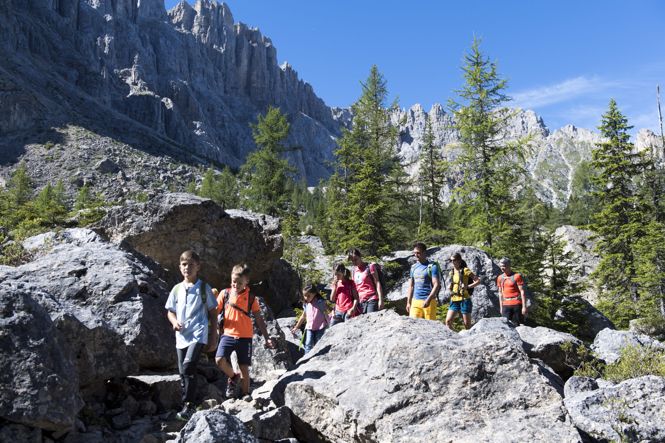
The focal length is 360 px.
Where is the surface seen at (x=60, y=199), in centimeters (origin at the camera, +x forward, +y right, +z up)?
(4791, -3614, 286)

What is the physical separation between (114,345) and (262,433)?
193 centimetres

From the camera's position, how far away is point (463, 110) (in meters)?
16.2

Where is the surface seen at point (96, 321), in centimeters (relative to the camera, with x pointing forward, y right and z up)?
(410, -268, -114)

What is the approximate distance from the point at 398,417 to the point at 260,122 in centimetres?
2038

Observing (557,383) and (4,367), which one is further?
(557,383)

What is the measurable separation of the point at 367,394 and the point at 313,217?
63.6 meters

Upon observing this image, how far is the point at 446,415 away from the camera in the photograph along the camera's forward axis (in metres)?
3.37

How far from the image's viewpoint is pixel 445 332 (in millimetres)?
4676

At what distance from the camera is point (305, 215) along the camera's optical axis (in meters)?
77.8

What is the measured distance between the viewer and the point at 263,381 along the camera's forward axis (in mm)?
6102

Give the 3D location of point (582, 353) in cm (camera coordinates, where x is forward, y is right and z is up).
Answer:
(529, 366, -193)

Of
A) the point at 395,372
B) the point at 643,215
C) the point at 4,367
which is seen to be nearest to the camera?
the point at 4,367

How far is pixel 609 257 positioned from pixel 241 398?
828 inches

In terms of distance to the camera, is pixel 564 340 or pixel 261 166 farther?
pixel 261 166

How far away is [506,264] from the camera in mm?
7988

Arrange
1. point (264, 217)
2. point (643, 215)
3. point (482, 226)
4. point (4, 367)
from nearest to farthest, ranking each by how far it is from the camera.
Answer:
1. point (4, 367)
2. point (264, 217)
3. point (482, 226)
4. point (643, 215)

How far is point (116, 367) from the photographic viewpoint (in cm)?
400

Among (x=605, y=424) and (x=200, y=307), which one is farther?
(x=200, y=307)

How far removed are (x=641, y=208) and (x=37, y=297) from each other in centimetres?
2537

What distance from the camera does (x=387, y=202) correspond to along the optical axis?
649 inches

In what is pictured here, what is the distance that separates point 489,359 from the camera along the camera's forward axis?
3736 mm

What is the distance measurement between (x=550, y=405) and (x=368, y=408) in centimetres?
169
